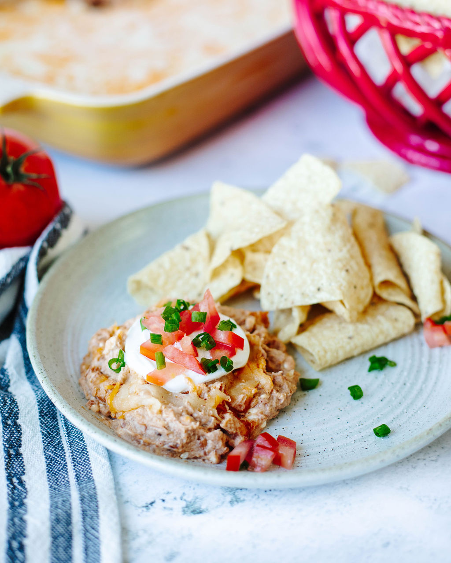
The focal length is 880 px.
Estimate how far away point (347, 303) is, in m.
0.447
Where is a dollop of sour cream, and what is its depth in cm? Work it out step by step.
Position in the image: (179, 379)
Opposite edges: (124, 355), (246, 360)
Size in the image = sqrt((246 - 124)**2 + (360 - 355)**2) = 122 px
Real size ~ 5.7 cm
Distance = focal length * real size / size in the image = 880 * 5.7 / 122 = 41.1 cm
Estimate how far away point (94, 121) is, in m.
0.565
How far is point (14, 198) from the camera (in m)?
0.480
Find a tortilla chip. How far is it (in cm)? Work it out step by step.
Position in the image: (352, 335)
Opposite edges: (298, 350), (412, 314)
Size in the image = sqrt((412 - 298)**2 + (350 - 314)**2) = 120 px
Real size ~ 6.1 cm
Distance = focal length * real size / size in the image = 880 * 6.1 / 120 = 44.7 cm
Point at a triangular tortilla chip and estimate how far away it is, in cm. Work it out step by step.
Position in the image: (317, 265)
Opposite edges: (261, 287), (359, 250)
Size in the image = sqrt((359 - 261)**2 + (287 - 250)**2) = 105 px
Real size ~ 5.5 cm
Distance = focal length * real size / size in the image = 880 * 5.5 / 105 = 46.1 cm
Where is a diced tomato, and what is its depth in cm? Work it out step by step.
Position in the image: (183, 359)
Opposite edges: (163, 348), (205, 371)
Size in the image = sqrt((205 - 163)**2 + (371 - 348)**2) = 48 px
Real size ~ 2.2 cm
Distance = focal length * real size / size in the image = 880 * 2.2 / 48 = 40.3 cm
